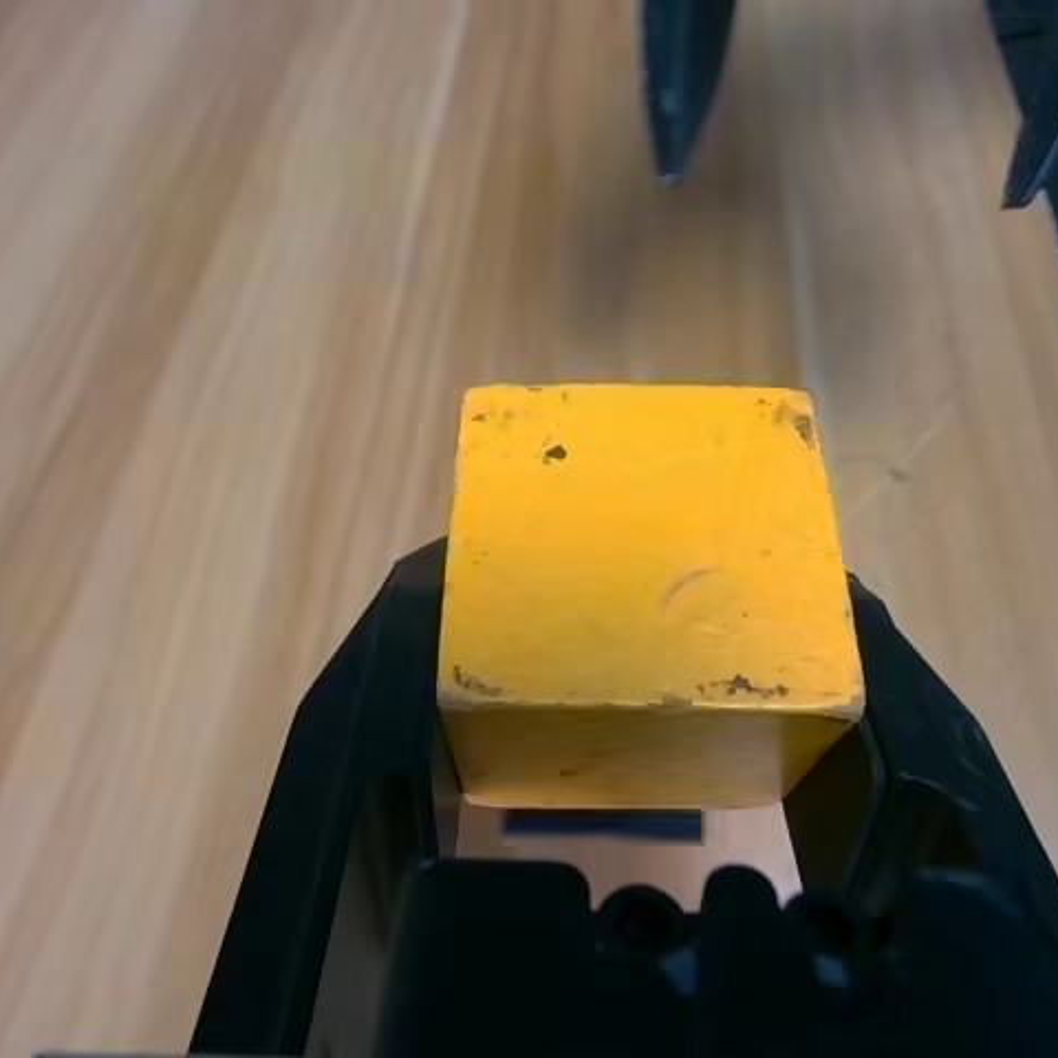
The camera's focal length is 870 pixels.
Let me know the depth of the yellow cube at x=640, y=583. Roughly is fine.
9 cm
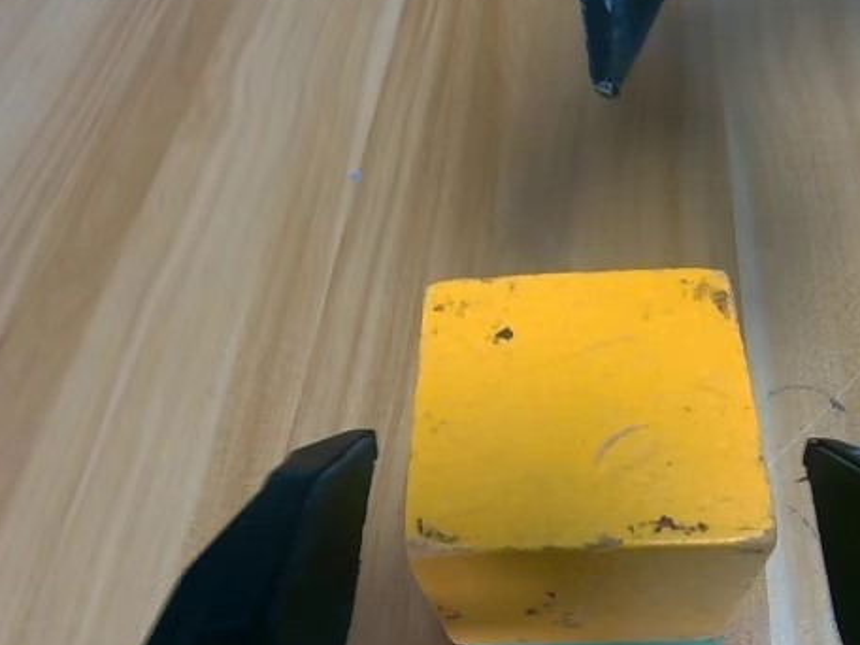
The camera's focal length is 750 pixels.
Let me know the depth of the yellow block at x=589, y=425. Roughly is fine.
9 cm
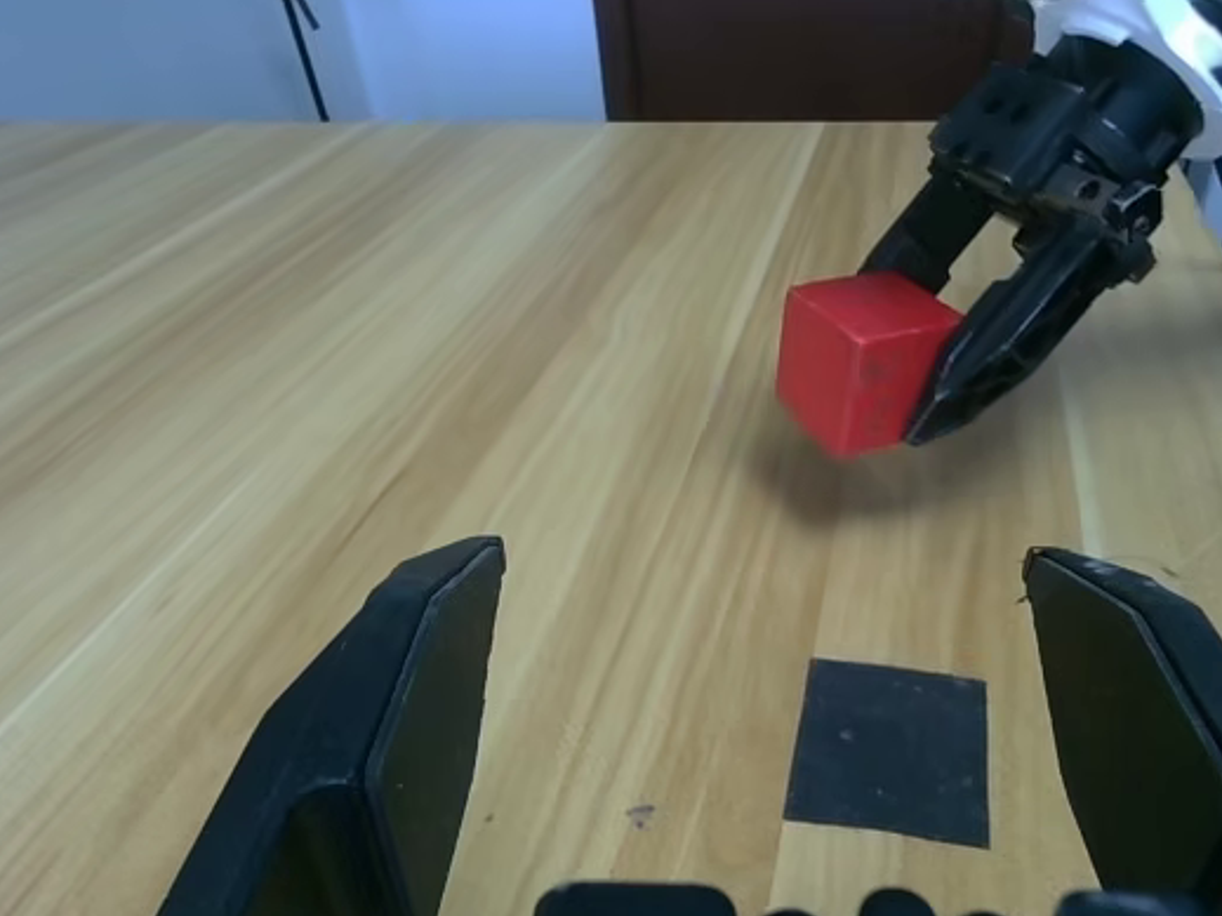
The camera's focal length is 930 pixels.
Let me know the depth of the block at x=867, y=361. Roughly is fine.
27 cm
